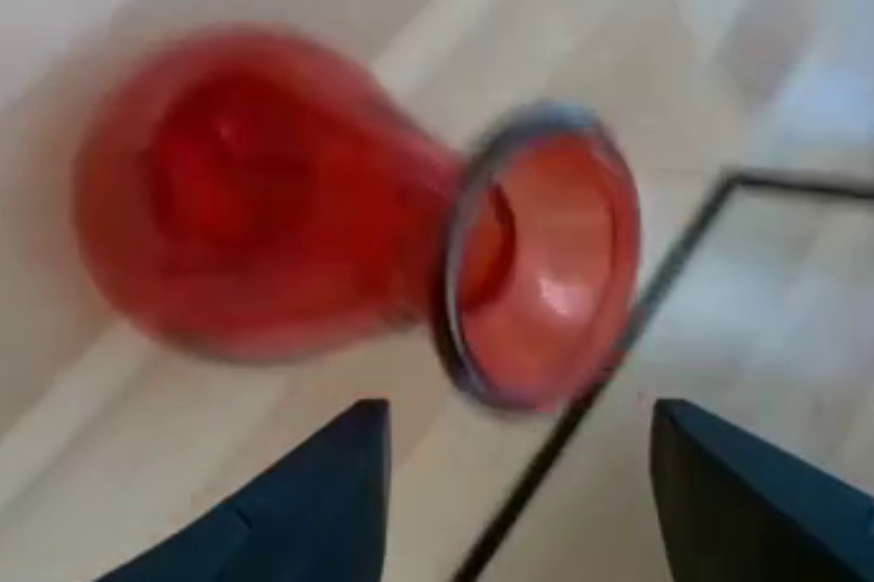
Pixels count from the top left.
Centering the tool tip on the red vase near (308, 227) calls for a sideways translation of 3.2cm left.
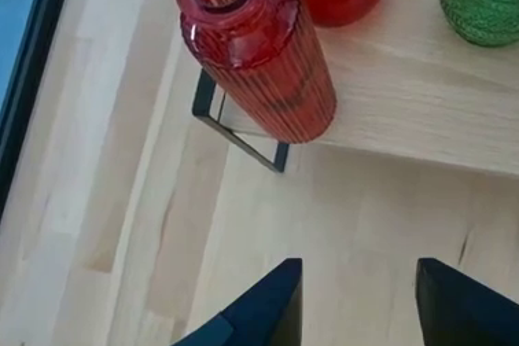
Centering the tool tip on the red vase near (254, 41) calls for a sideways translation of 3.3cm left.
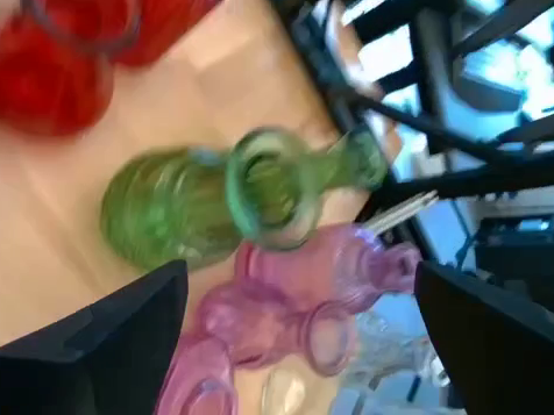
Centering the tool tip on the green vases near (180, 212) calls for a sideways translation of 4.9cm left.
